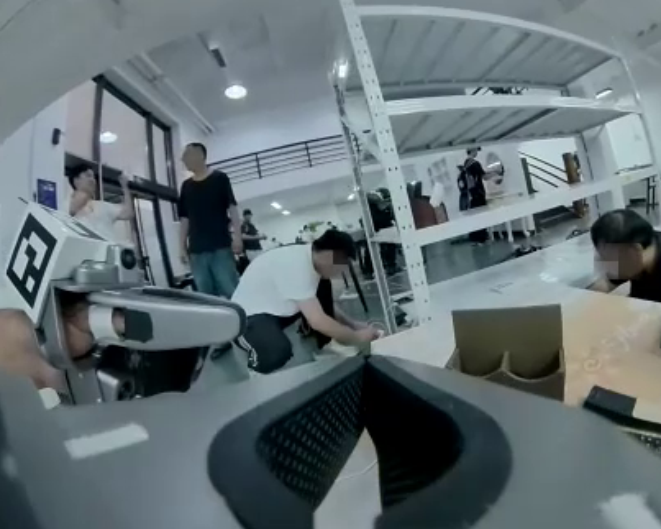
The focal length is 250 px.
From where the camera stands, is the point at 161,148 or the point at 558,64 closer? Format: JSON -> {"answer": "point at 558,64"}
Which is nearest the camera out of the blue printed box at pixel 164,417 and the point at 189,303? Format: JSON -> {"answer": null}
Length of the straight line joining the point at 476,434 and the point at 164,386 in m? Format: JSON -> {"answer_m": 0.239}
